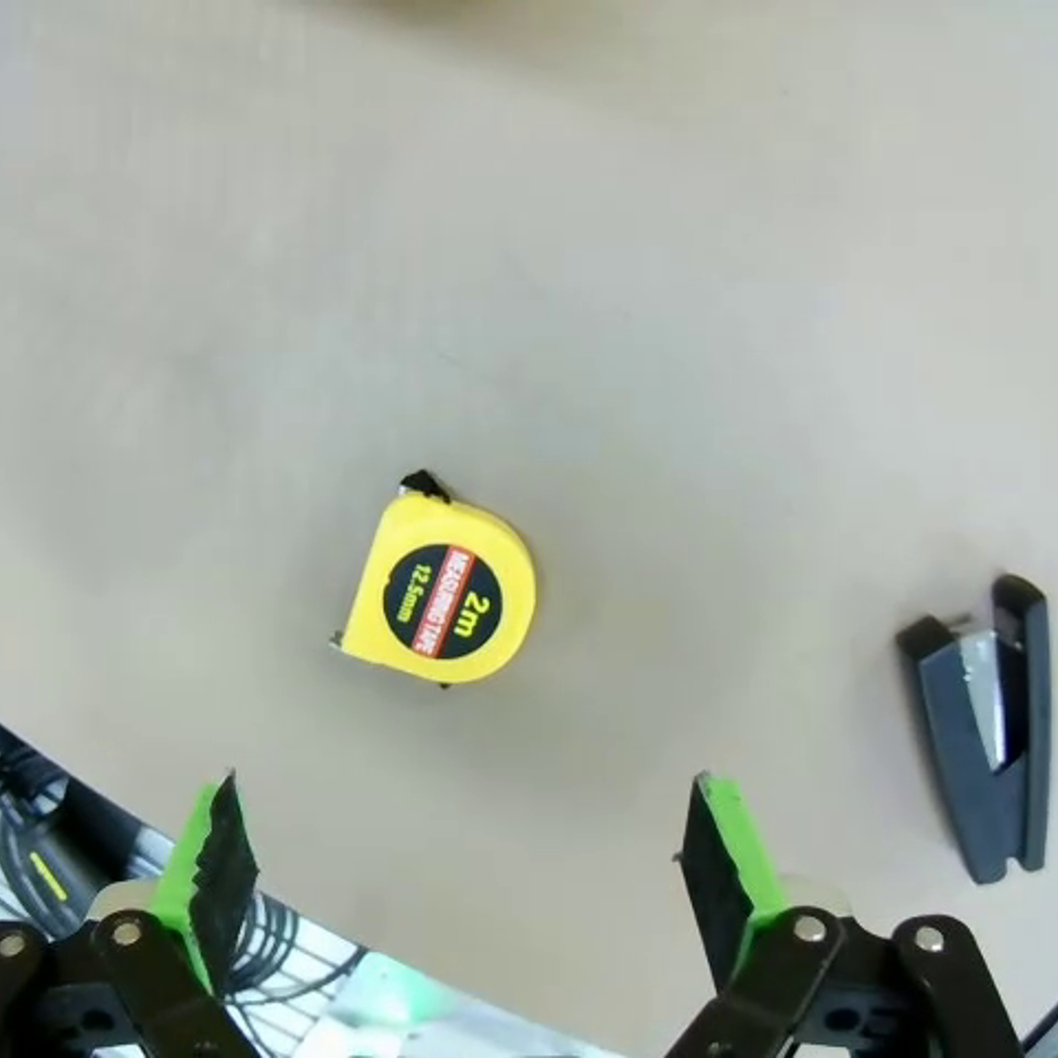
breadth of the tape measure = 0.057m.
the black stapler depth = 0.239m.
the tape measure distance to camera = 0.257m.
distance from the tape measure at pixel [439, 598] to the black stapler at pixel [988, 719] = 0.202m.
